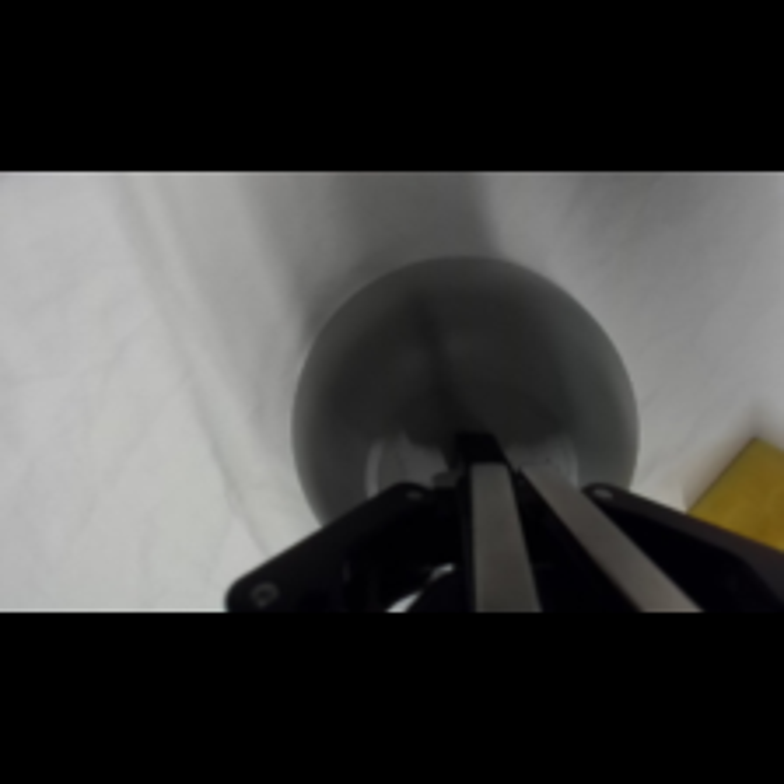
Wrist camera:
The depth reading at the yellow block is 212 mm.
